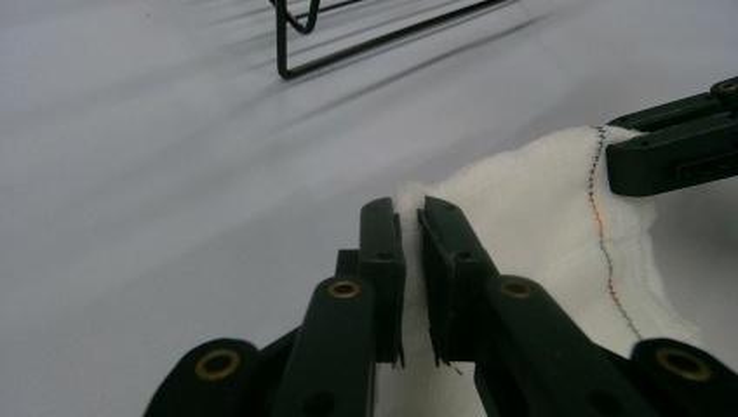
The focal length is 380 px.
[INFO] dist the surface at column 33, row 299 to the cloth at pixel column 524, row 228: 15.8 cm
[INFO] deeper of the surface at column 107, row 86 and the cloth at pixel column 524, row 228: The surface at column 107, row 86
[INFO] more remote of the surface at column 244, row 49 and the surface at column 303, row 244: The surface at column 244, row 49
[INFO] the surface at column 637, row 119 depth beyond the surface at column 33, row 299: 3.6 cm
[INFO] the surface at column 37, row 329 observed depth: 11.4 cm
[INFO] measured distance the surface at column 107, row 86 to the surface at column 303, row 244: 11.1 cm
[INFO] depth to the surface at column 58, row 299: 11.9 cm
